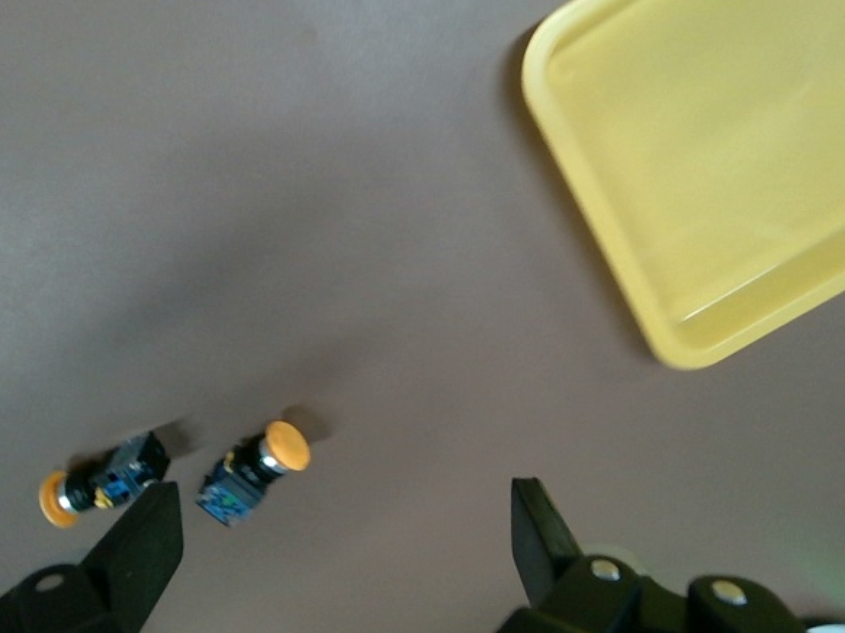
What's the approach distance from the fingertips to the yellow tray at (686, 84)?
0.211 m

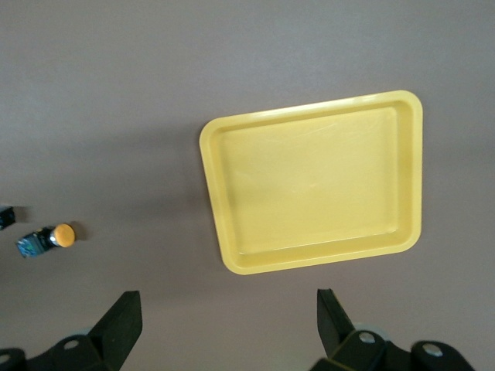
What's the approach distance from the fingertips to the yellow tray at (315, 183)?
0.335 m

